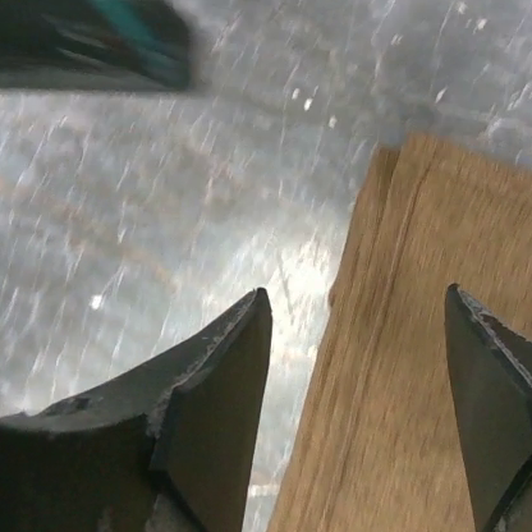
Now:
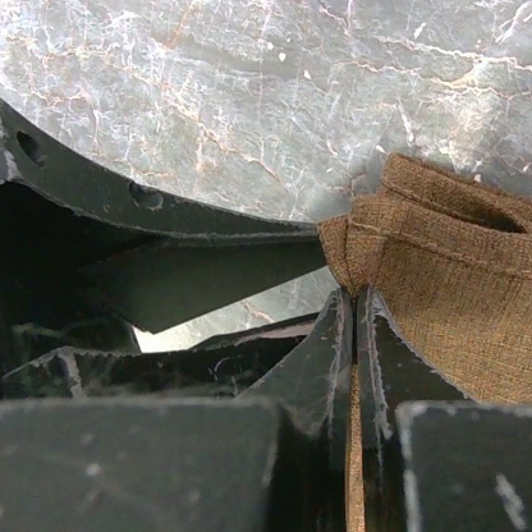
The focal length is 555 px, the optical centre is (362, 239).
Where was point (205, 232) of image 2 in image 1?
moved
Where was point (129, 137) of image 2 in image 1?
[125, 167]
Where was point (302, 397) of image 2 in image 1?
on the gripper
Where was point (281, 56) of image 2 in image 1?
[307, 103]
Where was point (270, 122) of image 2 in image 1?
[291, 160]
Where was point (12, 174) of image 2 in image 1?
moved
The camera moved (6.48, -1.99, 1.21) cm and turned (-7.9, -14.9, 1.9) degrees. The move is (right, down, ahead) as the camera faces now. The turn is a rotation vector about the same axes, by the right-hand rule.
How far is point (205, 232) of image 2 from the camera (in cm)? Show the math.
In image 1: it moved, so can't triangulate
Estimated depth: about 14.3 cm
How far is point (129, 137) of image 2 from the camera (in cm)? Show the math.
In image 1: (125, 167)
Lens distortion: small
Corrected for the turn = (125, 167) rotated by (7.9, 14.9, -1.9) degrees = (275, 100)
Disparity in x = 275 - 129 = 146 px
Pixels from centre = 275 - 362 = -87 px
Depth = (focal length * move right - pixels from centre * move ahead) / disparity = (555 * 6.48 - (-87) * 1.21) / 146 = (3596.4 - (-105.27)) / 146 = 3701.67 / 146 = 25.4 cm
